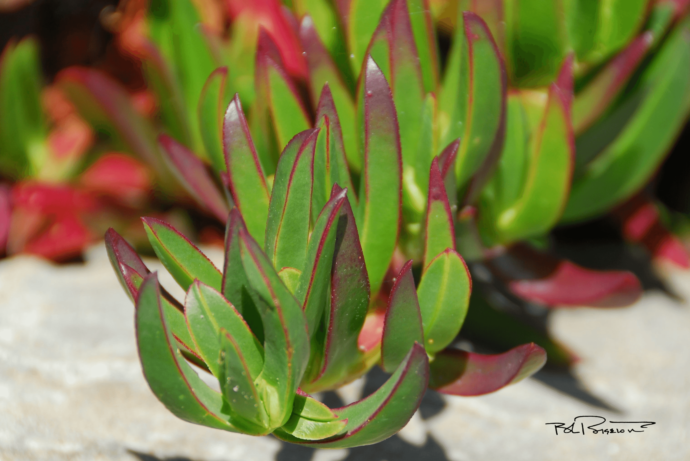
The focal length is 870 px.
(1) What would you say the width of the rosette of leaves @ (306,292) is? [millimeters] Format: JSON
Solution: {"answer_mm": 128}
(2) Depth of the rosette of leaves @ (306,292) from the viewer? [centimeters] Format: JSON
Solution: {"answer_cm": 24.4}
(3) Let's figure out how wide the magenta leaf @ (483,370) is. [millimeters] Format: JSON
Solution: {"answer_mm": 13}
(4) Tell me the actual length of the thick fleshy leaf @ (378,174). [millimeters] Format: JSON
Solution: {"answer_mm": 73}
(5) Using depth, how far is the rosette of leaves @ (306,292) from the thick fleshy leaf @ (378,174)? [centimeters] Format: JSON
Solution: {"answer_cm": 4.8}
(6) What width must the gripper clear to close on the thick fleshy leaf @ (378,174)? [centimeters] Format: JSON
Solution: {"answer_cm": 1.2}
